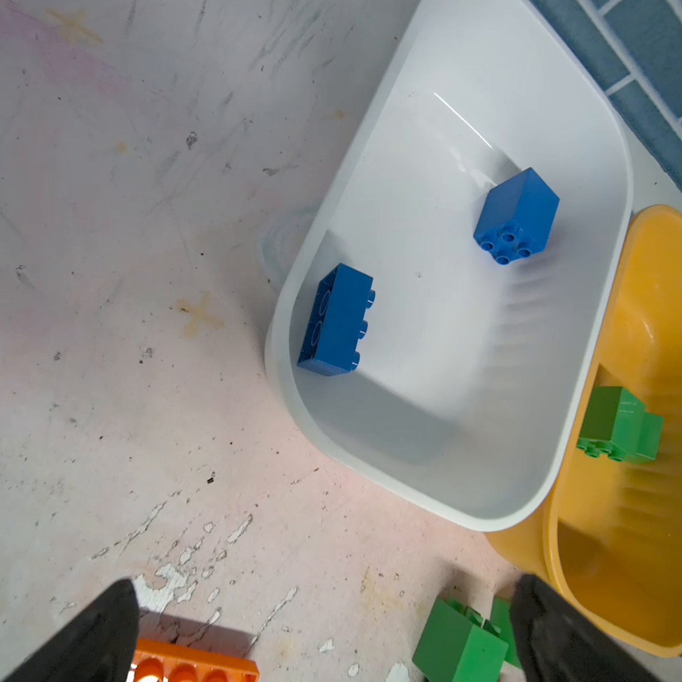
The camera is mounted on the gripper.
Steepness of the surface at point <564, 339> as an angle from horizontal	85 deg
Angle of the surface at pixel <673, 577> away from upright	1 deg
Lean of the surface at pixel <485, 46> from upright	3 deg
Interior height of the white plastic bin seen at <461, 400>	6.2 centimetres
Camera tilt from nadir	26 deg
